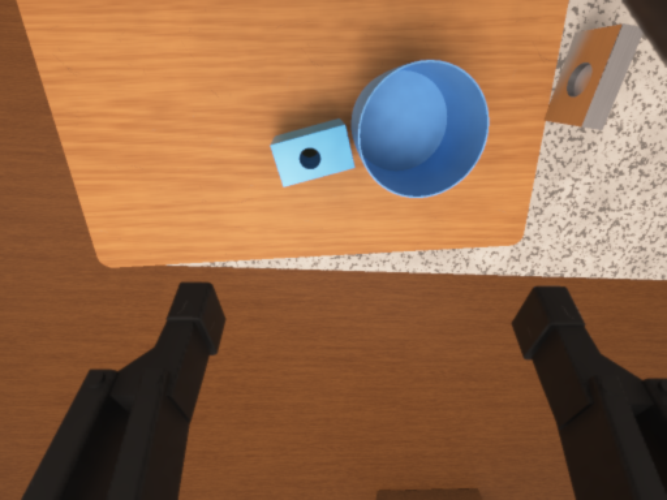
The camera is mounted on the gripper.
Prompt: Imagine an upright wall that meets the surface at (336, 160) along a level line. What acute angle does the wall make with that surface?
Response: 90°

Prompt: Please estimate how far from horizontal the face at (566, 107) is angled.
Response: 90°

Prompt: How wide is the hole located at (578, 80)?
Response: 36 mm

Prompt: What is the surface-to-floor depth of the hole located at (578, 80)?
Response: 9 mm

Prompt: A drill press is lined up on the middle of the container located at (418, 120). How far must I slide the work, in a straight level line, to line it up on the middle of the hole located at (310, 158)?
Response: 115 mm

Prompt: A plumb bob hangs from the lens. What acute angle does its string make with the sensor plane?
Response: 66°

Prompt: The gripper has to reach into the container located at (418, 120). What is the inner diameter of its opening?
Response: 126 mm

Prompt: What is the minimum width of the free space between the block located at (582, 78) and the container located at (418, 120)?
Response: 120 mm

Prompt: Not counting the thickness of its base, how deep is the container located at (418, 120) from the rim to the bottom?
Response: 101 mm

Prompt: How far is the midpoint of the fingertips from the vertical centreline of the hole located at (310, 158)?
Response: 18 mm

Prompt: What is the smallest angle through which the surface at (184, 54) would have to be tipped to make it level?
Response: 0°

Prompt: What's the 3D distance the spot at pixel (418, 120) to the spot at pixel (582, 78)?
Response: 185 mm

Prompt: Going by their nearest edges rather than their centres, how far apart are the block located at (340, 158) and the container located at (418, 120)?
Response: 6 mm

